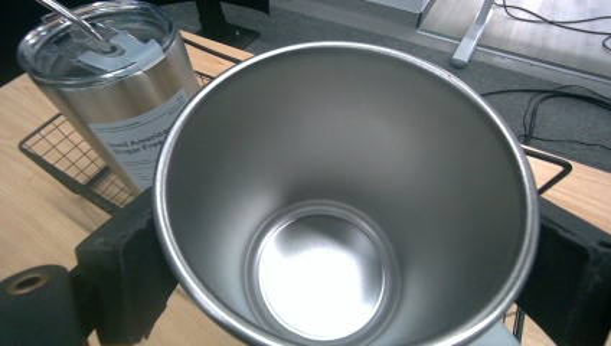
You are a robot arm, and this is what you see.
Between the spot at <454, 183> and the spot at <36, 242>, the object deeper in the scene is the spot at <36, 242>.
The range offset of the spot at <32, 225> beyond the open steel cup @ <346, 216> is 182 mm.
In camera coordinates, the spot at <470, 71> has a depth of 1443 mm.
Between the spot at <36, 242> and the open steel cup @ <346, 216>, the distance is 318 mm.
In this image, the depth of the spot at <189, 323> is roughly 244 mm.
The camera is separated from the spot at <52, 136> by 367 mm.
